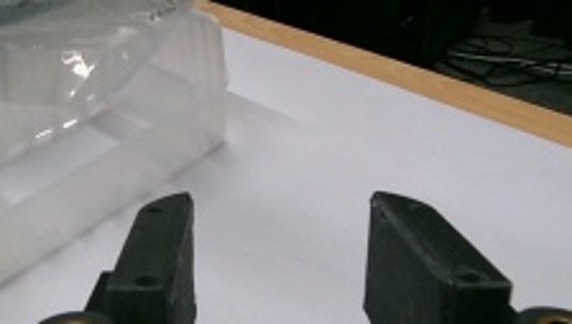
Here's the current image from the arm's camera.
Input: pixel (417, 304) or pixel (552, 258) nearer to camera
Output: pixel (417, 304)
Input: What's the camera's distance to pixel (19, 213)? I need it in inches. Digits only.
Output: 11.8
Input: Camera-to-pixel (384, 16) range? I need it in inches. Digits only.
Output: 69.5
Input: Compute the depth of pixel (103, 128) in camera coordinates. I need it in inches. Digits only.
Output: 18.0
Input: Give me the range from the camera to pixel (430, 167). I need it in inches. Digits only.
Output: 15.8
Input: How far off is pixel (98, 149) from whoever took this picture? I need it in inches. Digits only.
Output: 17.0
